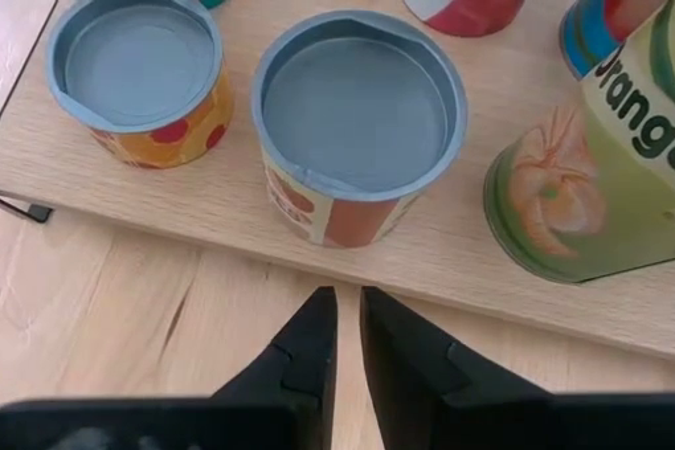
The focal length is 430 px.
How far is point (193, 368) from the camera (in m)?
0.200
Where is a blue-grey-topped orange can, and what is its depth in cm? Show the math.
Pixel: (360, 113)
Endpoints: (267, 47), (424, 190)
Apparent size = √((424 - 267)² + (190 - 47)²) = 212 px
Real size ≈ 6.4 cm
Distance from the camera = focal length × real size / apparent size = 430 × 6.4 / 212 = 13.0 cm
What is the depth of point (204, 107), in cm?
15.7
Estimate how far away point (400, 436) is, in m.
0.077
